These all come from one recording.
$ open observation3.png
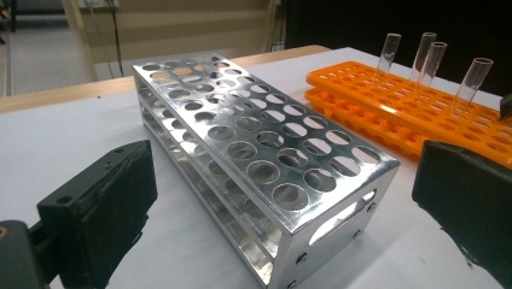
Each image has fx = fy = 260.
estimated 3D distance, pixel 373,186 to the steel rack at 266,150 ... 7.1 cm
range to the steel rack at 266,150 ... 17.0 cm
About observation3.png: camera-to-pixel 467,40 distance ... 94.9 cm
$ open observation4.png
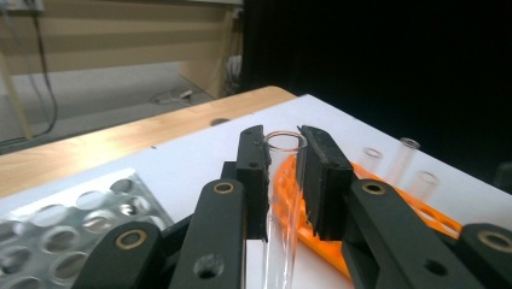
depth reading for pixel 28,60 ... 113.7 cm
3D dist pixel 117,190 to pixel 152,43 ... 147.3 cm
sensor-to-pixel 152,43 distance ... 146.1 cm
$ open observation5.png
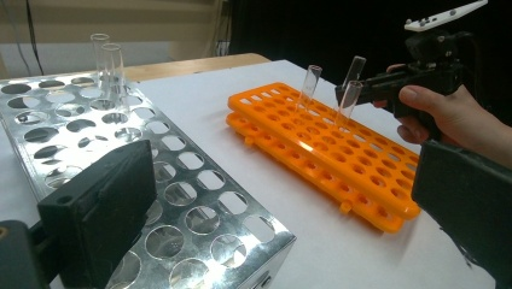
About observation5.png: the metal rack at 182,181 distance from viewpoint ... 17.0 cm
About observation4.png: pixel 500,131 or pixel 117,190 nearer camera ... pixel 117,190
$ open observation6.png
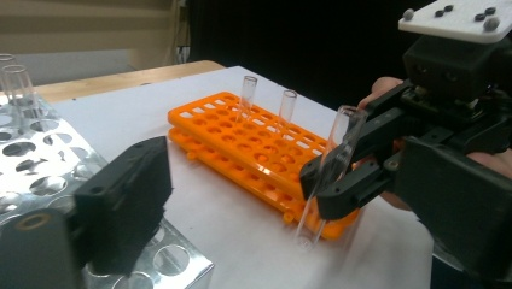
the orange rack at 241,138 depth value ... 30.8 cm
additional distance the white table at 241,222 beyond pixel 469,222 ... 20.5 cm
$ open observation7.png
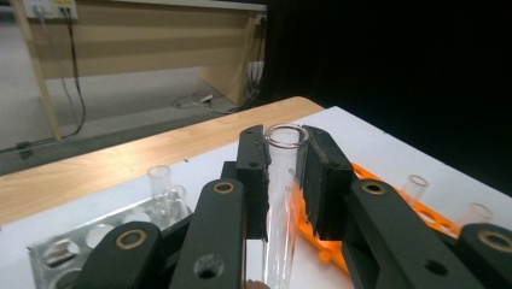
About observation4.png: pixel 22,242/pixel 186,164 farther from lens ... pixel 186,164
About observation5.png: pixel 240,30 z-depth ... 143.1 cm
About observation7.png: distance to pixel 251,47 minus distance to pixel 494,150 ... 88.5 cm
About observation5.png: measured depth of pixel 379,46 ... 106.4 cm
